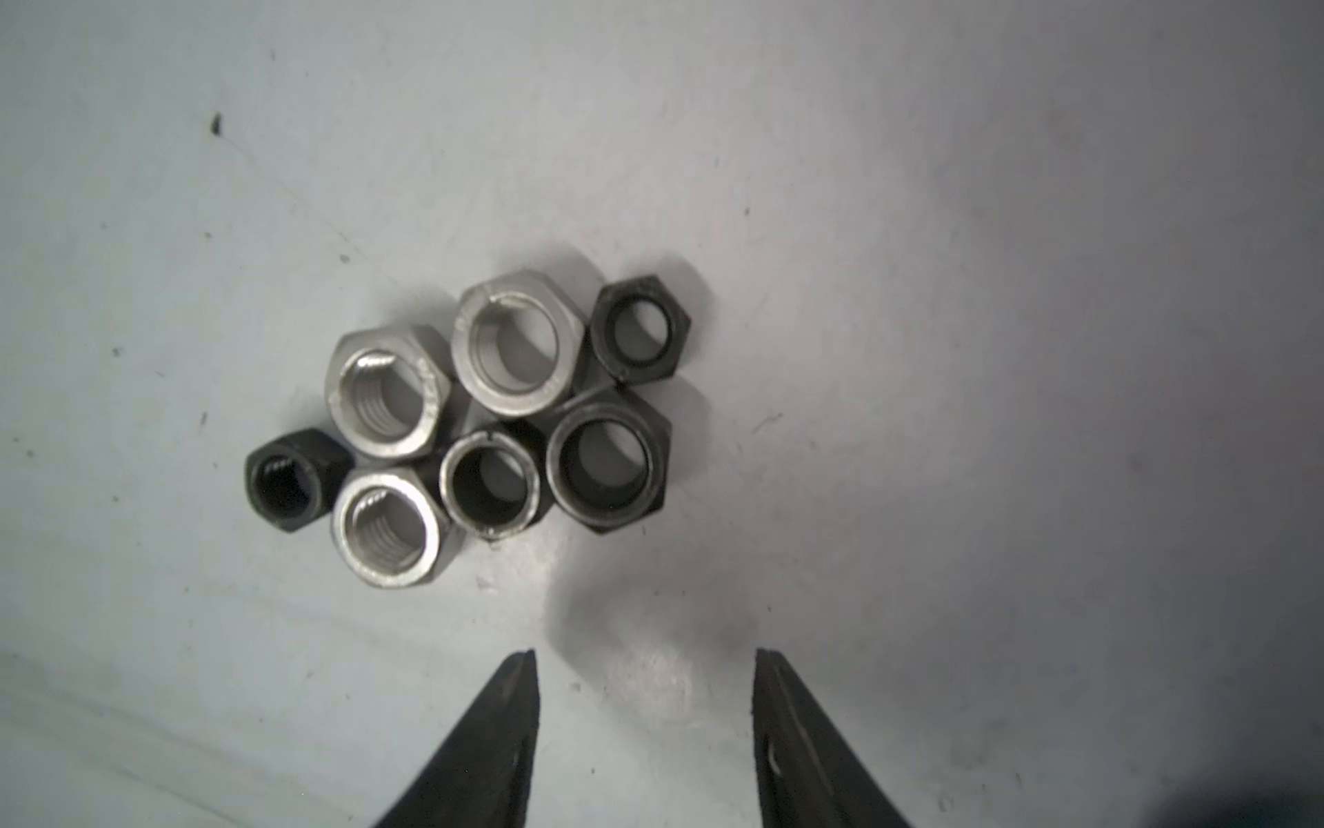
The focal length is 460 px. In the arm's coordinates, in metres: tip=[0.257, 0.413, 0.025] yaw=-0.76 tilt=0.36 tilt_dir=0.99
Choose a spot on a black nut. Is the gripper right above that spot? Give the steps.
Black nut: pixel (296, 470)
Going straight down, the gripper lands at: (656, 655)
Offset right in the image ≈ -0.078 m
Offset up in the image ≈ 0.037 m
Image right, in the arm's axes = (cos(yaw), sin(yaw)) = (cos(-0.76), sin(-0.76)) = (0.725, -0.689)
Image up, in the arm's axes = (-sin(yaw), cos(yaw)) = (0.689, 0.725)
Move = offset right · image right + offset up · image up = -0.078 · (0.725, -0.689) + 0.037 · (0.689, 0.725) = (-0.031, 0.081) m
New position = tip + move = (0.257, 0.413) + (-0.031, 0.081) = (0.226, 0.494) m
Distance to move = √((-0.031)² + 0.081²) = 0.087 m
Lined up (within 0.02 m)? 0.087 ≥ 0.02, so no
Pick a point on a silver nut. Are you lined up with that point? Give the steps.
Silver nut: pixel (512, 389)
Going straight down, the gripper lands at: (656, 655)
Offset right in the image ≈ -0.028 m
Offset up in the image ≈ 0.054 m
Image right, in the arm's axes = (cos(yaw), sin(yaw)) = (cos(-0.76), sin(-0.76)) = (0.725, -0.689)
Image up, in the arm's axes = (-sin(yaw), cos(yaw)) = (0.689, 0.725)
Move = offset right · image right + offset up · image up = -0.028 · (0.725, -0.689) + 0.054 · (0.689, 0.725) = (0.017, 0.058) m
New position = tip + move = (0.257, 0.413) + (0.017, 0.058) = (0.274, 0.471) m
Distance to move = √(0.017² + 0.058²) = 0.060 m
Lined up (within 0.02 m)? 0.060 ≥ 0.02, so no
